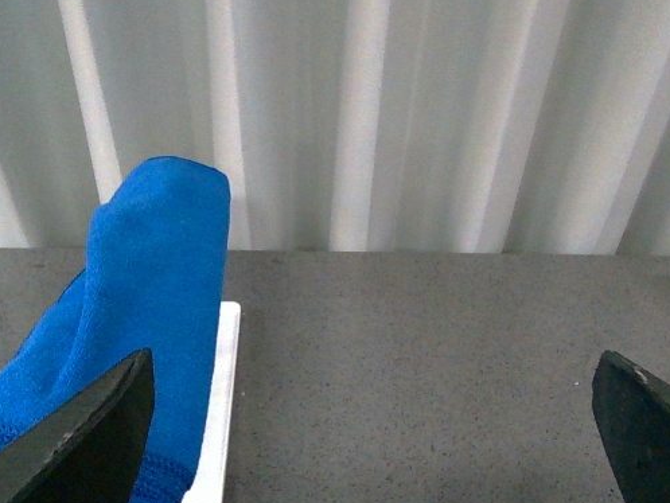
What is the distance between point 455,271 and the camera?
674 millimetres

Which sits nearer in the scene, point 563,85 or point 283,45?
point 283,45

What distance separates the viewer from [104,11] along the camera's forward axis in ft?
1.714

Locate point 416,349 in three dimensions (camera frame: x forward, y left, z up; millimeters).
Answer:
(539, -81, -98)

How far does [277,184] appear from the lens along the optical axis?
0.650 metres

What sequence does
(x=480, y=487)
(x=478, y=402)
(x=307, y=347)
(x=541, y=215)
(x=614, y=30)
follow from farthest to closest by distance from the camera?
1. (x=541, y=215)
2. (x=614, y=30)
3. (x=307, y=347)
4. (x=478, y=402)
5. (x=480, y=487)

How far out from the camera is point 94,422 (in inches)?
3.02

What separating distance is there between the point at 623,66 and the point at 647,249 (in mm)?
286

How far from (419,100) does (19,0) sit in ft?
1.423

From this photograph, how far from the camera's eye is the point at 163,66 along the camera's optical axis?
581 mm

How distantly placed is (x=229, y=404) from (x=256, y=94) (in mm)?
323

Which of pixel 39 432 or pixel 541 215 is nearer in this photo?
pixel 39 432

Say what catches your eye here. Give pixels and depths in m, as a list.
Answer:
- towel (133, 319): 0.306 m

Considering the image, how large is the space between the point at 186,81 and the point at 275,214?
18.5 cm

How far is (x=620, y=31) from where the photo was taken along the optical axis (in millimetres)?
586

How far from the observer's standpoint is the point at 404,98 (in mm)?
606

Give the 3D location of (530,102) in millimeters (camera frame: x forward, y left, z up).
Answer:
(611, -220, 167)

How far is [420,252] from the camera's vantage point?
2.332 ft
